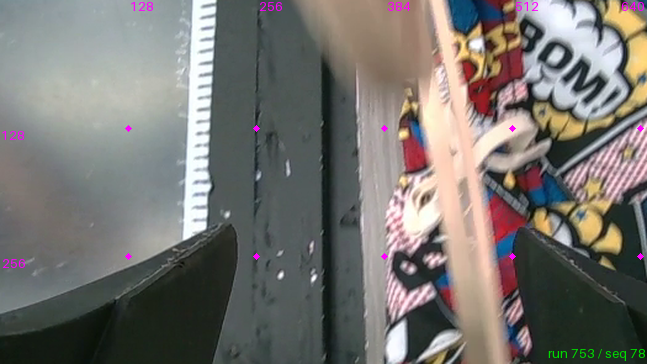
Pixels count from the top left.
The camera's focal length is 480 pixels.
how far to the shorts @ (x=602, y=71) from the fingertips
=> ~0.271 m
